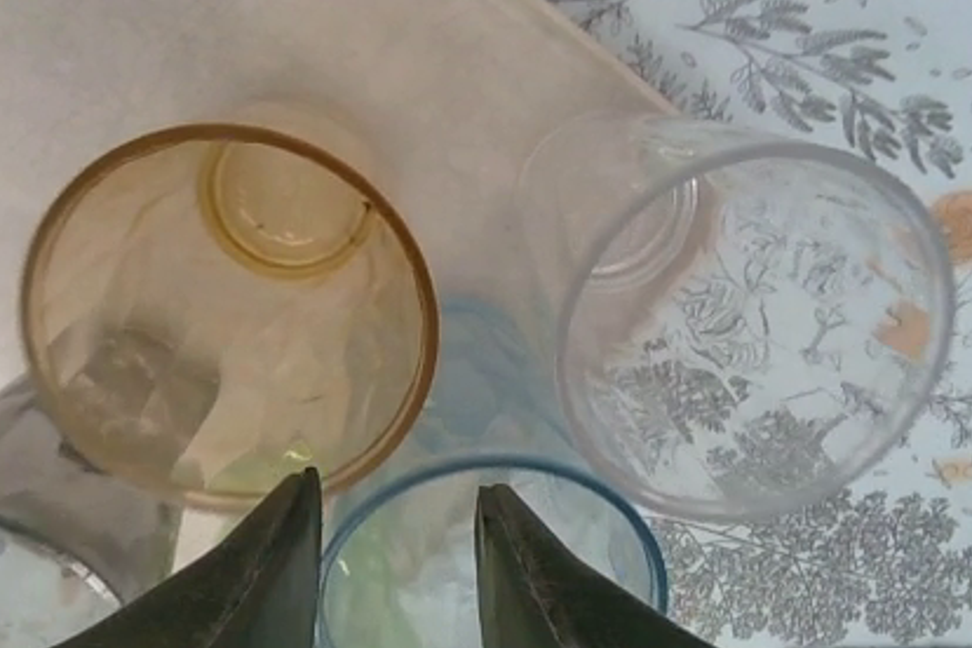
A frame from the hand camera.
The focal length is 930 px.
Question: How far should I advance the hand so its fingertips are level with the amber tumbler? A rough figure will do.
Answer: 15 centimeters ahead.

Question: How far do the fingertips need to slide left or right to match up with the amber tumbler? A rough figure will do.
Answer: 7 centimeters to the left, roughly.

